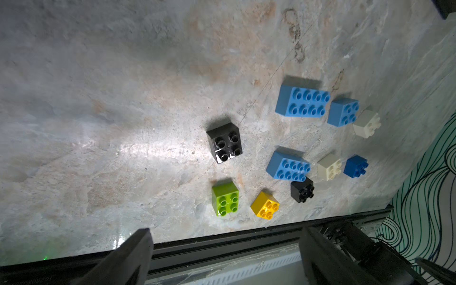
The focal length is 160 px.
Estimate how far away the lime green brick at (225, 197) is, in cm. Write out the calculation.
Actual size ≈ 3.6 cm
Endpoints: (222, 184), (229, 212)
Size in the image = sqrt((229 - 222)^2 + (212 - 184)^2) = 29 px
Distance = focal length * actual size / size in the image = 160 * 3.6 / 29 = 19.9 cm
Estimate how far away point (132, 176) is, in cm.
16.5
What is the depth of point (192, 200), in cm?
20.9
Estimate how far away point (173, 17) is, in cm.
12.9
